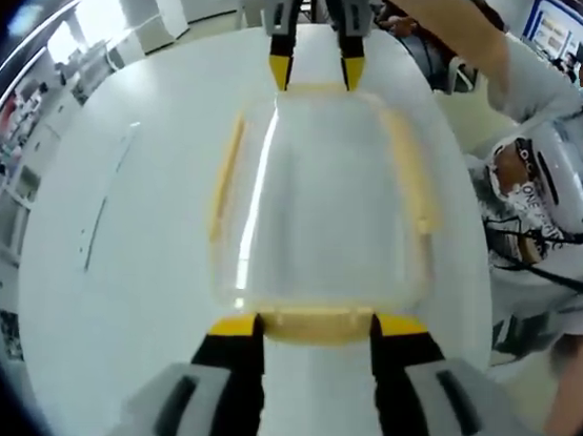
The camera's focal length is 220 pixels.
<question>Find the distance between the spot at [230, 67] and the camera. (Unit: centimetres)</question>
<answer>Estimated at 37.4 centimetres.</answer>
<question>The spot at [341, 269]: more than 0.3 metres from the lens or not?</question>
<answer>no</answer>
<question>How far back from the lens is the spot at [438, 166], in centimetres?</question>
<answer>About 23.8 centimetres.</answer>
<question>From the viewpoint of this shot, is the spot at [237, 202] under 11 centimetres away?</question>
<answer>no</answer>
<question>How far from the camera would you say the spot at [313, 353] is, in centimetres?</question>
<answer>Maybe 17.5 centimetres.</answer>
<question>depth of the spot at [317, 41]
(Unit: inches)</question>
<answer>15.8 inches or so.</answer>
